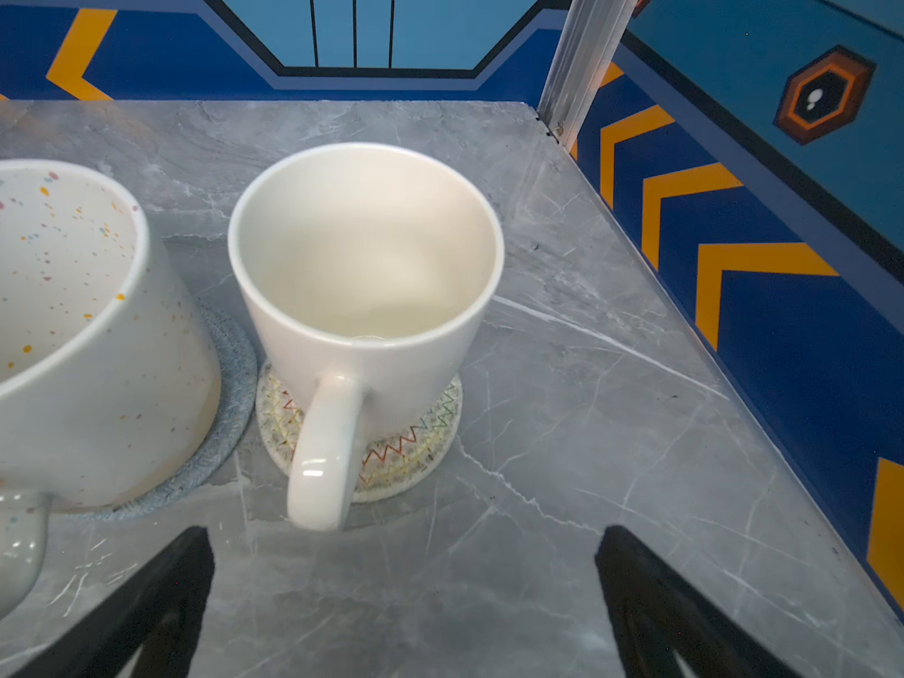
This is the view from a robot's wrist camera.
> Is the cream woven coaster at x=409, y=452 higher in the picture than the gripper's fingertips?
Yes.
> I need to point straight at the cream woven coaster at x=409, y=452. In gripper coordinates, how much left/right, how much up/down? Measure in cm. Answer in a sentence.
To line the gripper up with the cream woven coaster at x=409, y=452 in its own frame, it should move 0.2 cm to the right and 4.6 cm down.
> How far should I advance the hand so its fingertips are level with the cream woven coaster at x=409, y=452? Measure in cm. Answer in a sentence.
The cream woven coaster at x=409, y=452 is 7.8 cm ahead.
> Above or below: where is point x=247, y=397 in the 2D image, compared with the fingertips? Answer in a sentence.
In the 2D image, point x=247, y=397 is above the fingertips.
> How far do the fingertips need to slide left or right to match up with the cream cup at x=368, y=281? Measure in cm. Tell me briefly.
1.7 cm to the left, approximately.
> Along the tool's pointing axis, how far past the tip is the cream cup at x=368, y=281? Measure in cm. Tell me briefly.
Around 10.3 cm to go.
